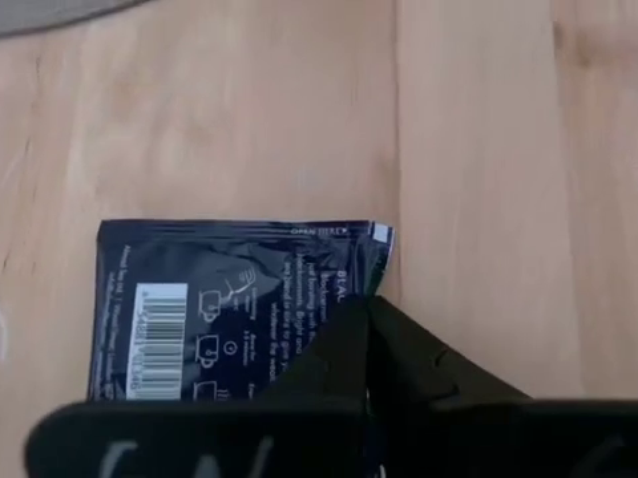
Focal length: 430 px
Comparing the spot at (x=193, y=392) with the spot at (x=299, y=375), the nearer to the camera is the spot at (x=299, y=375).
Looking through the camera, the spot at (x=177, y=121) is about 111 millimetres away.
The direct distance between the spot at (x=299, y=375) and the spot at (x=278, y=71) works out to 80 millimetres.
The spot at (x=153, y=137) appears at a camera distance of 110 millimetres.
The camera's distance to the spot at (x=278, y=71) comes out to 112 millimetres.
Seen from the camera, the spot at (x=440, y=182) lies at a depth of 106 millimetres.
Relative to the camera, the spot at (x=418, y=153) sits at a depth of 108 millimetres.
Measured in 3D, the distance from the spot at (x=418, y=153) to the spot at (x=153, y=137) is 67 millimetres.
